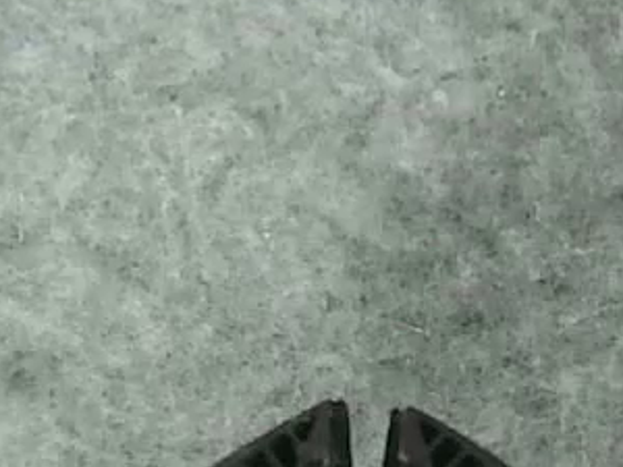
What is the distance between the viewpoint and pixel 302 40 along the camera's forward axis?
0.516ft

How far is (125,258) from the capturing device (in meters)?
0.16

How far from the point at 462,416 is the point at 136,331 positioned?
0.182 ft

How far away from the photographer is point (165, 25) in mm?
159

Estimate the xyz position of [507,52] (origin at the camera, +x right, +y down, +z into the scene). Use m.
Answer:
(0.032, -0.030, 0.155)

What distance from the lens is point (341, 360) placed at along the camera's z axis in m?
0.15

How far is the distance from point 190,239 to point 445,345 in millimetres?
46

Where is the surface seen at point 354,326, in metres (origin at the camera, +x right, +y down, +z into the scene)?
(0.007, 0.015, 0.155)

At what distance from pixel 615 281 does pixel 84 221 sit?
0.09 meters

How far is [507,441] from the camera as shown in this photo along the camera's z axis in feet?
0.50

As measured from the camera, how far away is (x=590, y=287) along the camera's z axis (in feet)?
0.50

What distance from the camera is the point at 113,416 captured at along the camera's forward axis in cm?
15.8

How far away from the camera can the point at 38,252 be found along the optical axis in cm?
15.9

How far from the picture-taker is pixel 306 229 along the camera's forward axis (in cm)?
15.6

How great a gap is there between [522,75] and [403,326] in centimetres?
4.6

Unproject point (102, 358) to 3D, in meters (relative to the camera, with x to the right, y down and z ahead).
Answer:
(-0.034, 0.021, 0.158)

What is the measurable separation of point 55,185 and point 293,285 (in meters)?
0.04

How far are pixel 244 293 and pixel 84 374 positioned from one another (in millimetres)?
29
